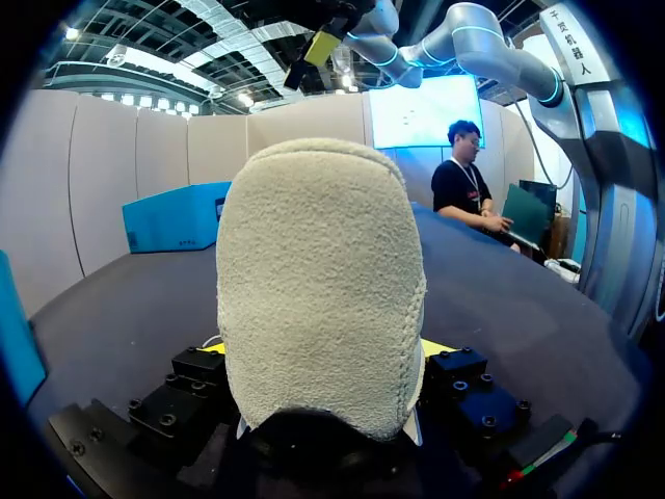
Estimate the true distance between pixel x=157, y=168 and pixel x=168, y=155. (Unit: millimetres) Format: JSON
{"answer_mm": 222}

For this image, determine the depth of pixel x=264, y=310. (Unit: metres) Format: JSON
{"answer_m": 0.046}

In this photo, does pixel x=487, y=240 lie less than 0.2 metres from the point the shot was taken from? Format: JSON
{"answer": false}

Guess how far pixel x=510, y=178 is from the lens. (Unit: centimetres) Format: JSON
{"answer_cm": 169.7}

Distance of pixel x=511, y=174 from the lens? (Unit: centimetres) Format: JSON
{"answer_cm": 167.6}

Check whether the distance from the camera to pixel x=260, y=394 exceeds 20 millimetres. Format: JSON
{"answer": true}

